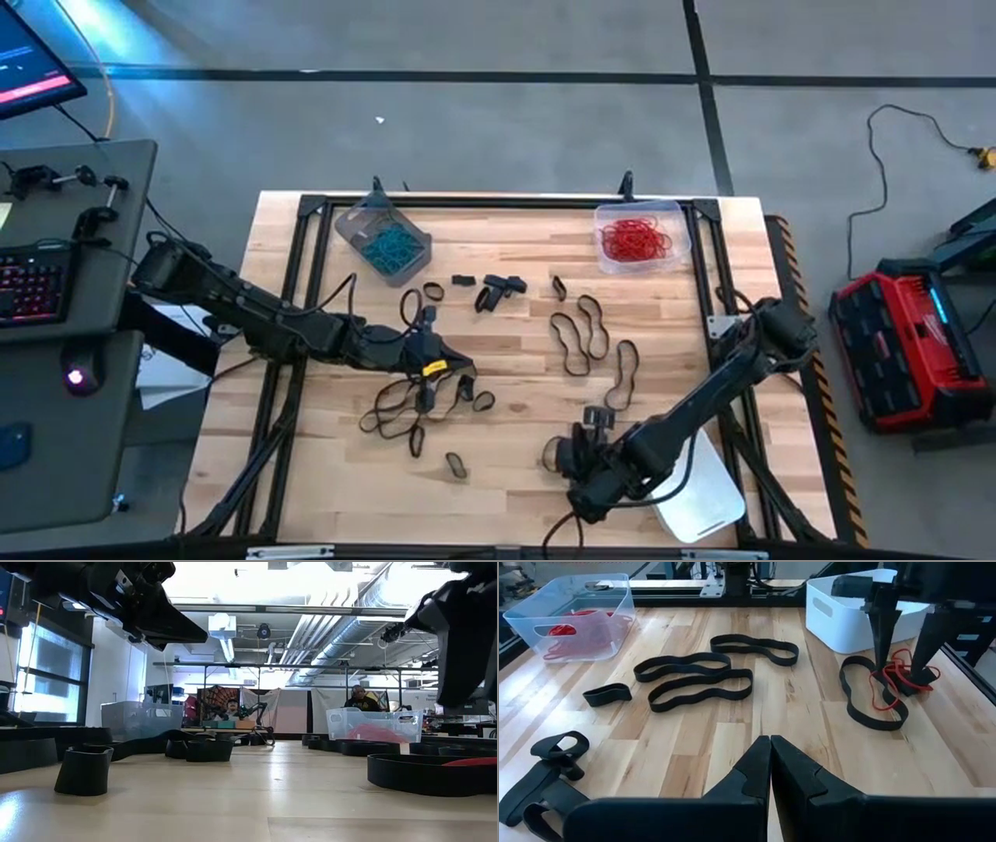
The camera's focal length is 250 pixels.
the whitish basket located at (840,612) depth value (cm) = 37.4
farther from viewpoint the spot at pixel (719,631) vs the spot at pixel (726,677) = spot at pixel (719,631)
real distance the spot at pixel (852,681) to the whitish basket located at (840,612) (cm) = 10.4
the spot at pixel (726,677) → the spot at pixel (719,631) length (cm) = 15.1
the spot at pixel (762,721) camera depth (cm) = 31.3
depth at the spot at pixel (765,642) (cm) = 43.1
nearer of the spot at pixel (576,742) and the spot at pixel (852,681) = spot at pixel (576,742)
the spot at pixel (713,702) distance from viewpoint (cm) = 33.8
